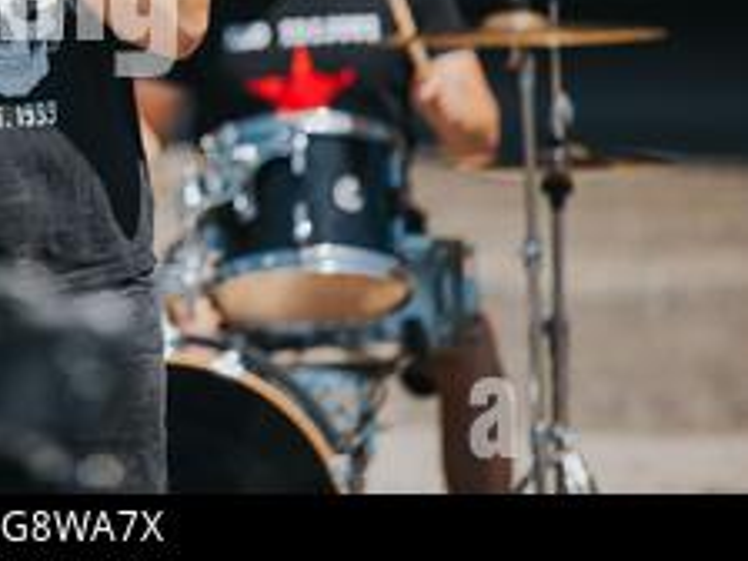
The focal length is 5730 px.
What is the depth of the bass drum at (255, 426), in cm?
1060.9
